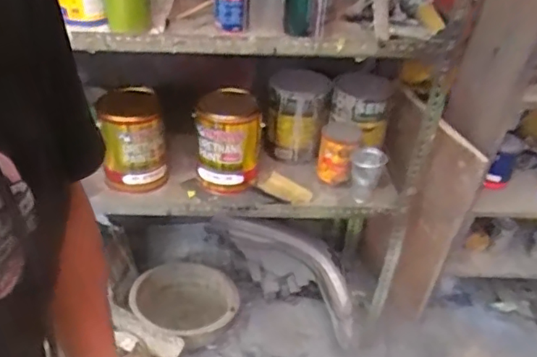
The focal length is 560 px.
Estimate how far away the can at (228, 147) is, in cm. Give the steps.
Edges: (226, 87), (233, 192)
Real span ≈ 25.7 cm
Span in pixels = √((233 − 226)² + (192 − 87)²) = 105 px
Depth = focal length × real span ÷ span in pixels = 560 × 25.7 ÷ 105 = 137.1 cm
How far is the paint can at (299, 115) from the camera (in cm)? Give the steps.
Edges: (299, 68), (299, 163)
Real span ≈ 25.5 cm
Span in pixels = 163 − 68 = 95 px
Depth = focal length × real span ÷ span in pixels = 560 × 25.5 ÷ 95 = 150.3 cm
